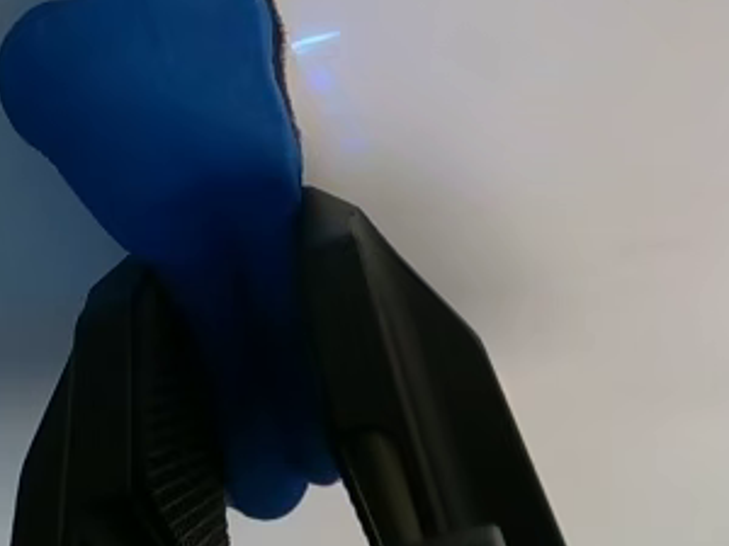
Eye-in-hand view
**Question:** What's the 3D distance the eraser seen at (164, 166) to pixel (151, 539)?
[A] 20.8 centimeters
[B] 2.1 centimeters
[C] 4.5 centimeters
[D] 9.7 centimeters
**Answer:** C

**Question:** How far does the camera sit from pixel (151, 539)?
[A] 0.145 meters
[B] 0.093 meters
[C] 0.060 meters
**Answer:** B

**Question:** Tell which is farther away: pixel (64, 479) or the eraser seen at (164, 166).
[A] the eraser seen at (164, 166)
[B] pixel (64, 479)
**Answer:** A

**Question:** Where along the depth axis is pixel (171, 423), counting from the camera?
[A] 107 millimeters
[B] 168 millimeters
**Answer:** A

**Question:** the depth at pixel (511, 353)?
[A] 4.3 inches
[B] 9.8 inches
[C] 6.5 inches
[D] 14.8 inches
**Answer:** C

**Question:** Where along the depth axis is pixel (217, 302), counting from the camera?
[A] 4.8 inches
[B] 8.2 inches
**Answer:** A

